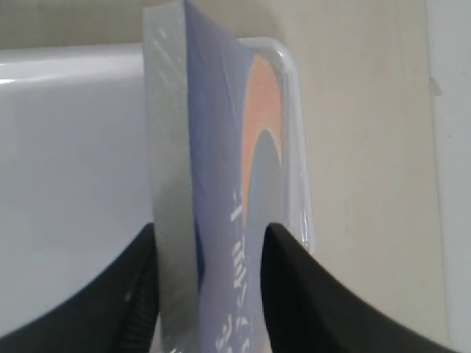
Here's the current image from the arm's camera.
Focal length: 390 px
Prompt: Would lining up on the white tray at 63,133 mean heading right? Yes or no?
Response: no

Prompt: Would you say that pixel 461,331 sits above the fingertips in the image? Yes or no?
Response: No.

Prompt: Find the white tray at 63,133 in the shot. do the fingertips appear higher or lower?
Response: The fingertips are lower in the shot.

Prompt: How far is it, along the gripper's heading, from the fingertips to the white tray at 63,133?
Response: Something like 9.9 cm.

